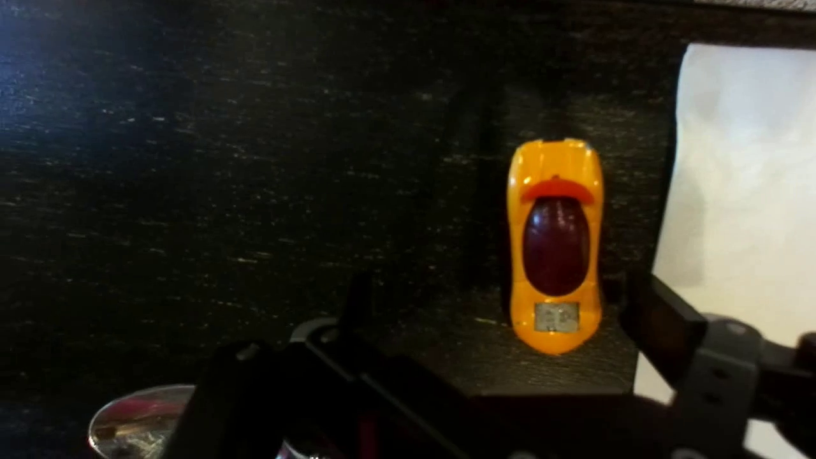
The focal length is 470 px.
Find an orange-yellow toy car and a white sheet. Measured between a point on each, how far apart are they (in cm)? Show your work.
Orange-yellow toy car: at (554, 319), depth ≈ 15.2 cm
White sheet: at (751, 190), depth ≈ 15.8 cm
Gap across the image ≈ 8.1 cm
Depth gap = 15.8 − 15.2 = 0.6 cm
Straight-line distance = √(gap across the image² + depth gap²) = √(8.1² + 0.6²) = 8.1 cm
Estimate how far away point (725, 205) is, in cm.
16.0
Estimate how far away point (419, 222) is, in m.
0.171
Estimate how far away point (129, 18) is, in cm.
17.6
